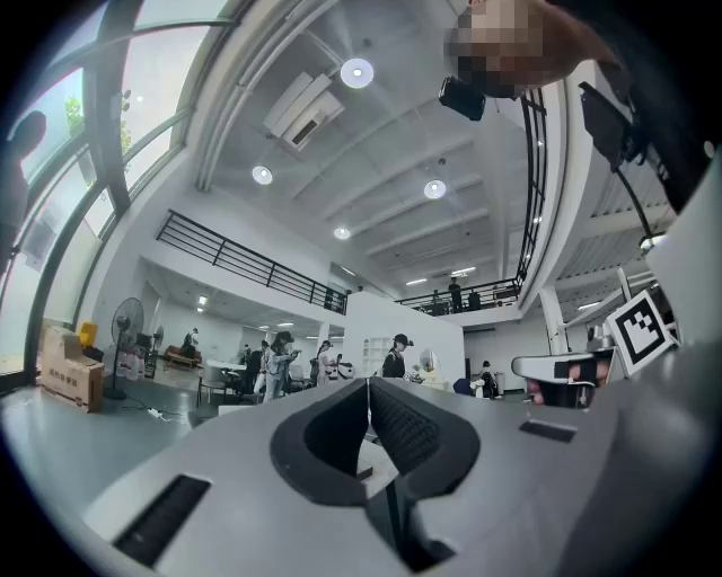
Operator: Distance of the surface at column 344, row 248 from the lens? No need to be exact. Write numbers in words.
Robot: six hundred sixty-nine centimetres
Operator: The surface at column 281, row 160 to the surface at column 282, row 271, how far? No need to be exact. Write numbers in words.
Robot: three hundred fifteen centimetres
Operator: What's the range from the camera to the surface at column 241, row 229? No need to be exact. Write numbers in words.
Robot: three hundred eighty-six centimetres
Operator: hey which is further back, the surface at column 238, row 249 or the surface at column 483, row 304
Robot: the surface at column 483, row 304
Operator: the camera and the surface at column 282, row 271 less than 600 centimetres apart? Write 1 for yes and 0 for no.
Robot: 1
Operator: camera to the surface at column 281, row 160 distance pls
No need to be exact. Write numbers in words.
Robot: three hundred seventy-two centimetres
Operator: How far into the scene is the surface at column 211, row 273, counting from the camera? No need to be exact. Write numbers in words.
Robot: three hundred six centimetres
